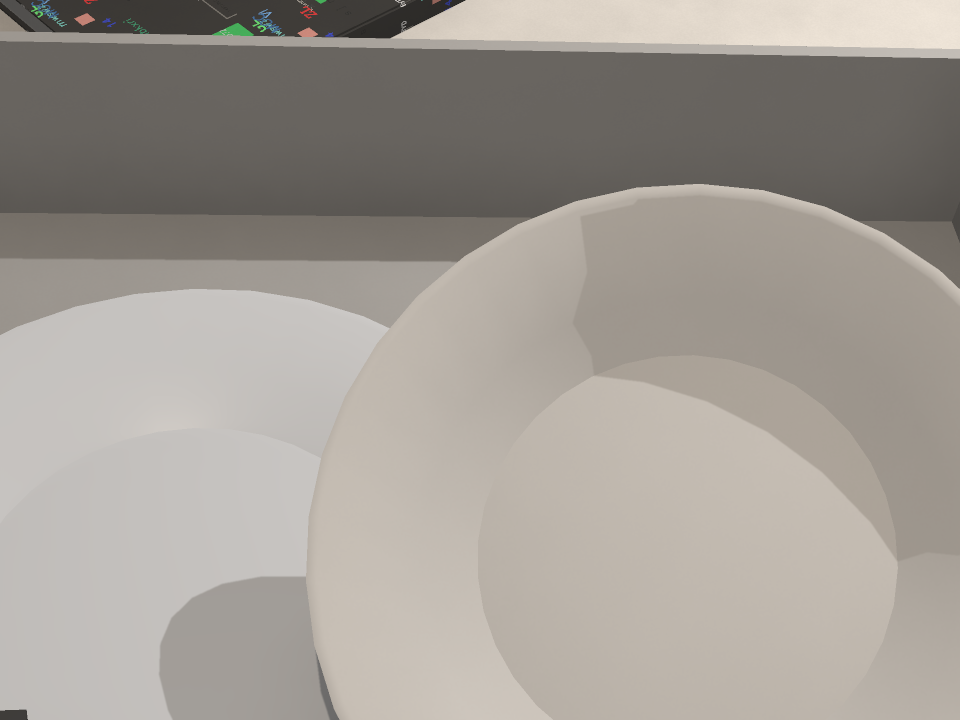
true distance the point at 904,55 to the point at 489,527:
21.9 centimetres
the point at 757,30 camera distance:
62.3 centimetres
the point at 953,624/the point at 109,202 closer to camera:
The point at 953,624
the point at 290,516 distance from lens:
43.6 centimetres
closer to viewer the point at 489,527 vs the point at 904,55:
The point at 489,527
depth at the point at 281,612:
41.4 centimetres
